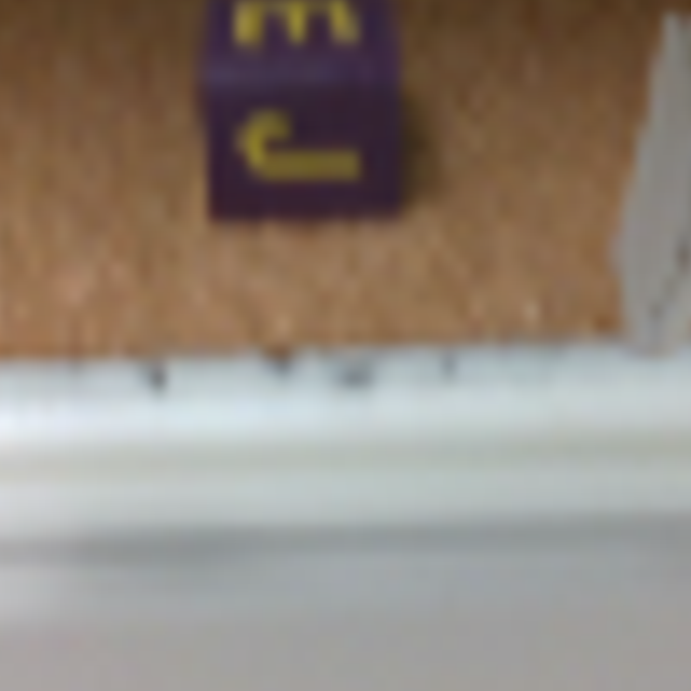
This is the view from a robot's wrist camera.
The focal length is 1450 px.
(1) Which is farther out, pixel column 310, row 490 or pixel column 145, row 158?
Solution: The more distant is pixel column 145, row 158.
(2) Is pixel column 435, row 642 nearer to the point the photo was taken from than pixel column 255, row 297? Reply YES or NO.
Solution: YES.
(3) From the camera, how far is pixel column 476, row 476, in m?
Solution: The camera is 0.240 meters from pixel column 476, row 476.
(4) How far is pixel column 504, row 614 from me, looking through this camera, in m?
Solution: It's 0.221 meters away.
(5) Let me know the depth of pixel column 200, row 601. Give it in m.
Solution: It's about 0.225 meters away.
